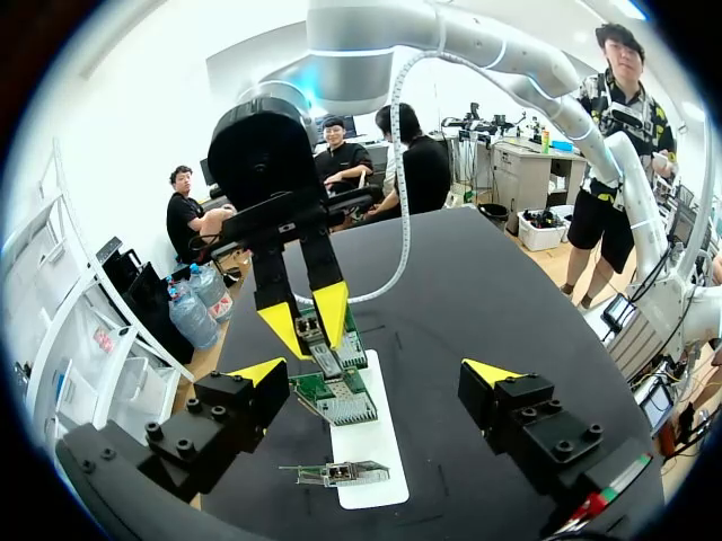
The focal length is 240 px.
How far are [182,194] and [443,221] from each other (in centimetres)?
191.5

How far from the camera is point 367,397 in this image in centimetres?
20.5

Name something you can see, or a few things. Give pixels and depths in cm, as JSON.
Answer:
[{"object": "held module", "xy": [318, 344], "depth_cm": 15.1}]

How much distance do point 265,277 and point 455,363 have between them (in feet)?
0.907

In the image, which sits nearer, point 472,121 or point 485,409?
point 485,409

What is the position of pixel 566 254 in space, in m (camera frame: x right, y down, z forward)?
(1.611, -0.179, 1.478)

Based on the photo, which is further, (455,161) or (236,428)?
(455,161)

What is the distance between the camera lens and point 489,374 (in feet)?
0.294

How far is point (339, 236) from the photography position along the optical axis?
65.8 cm

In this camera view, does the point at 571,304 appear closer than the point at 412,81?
Yes

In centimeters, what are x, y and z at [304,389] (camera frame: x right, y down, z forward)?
(-5.8, 9.7, 18.0)

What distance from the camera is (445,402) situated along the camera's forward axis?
269 millimetres

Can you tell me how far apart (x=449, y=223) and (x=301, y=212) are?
0.530m

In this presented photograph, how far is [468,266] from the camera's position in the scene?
1.533 feet

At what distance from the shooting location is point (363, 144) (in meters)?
2.219

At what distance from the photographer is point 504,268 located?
1.447ft

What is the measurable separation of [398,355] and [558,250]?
1959mm

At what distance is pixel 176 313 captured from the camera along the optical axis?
1158mm
